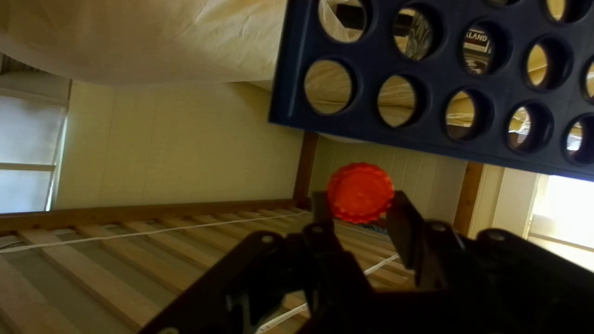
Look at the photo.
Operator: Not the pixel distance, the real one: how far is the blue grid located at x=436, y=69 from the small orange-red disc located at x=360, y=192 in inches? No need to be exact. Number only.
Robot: 3
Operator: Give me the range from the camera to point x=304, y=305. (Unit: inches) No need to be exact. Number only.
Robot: 33
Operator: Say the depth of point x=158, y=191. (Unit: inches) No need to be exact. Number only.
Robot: 56
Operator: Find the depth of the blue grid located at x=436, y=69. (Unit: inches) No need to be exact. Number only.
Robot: 6
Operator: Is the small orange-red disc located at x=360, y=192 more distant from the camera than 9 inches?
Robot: Nope.
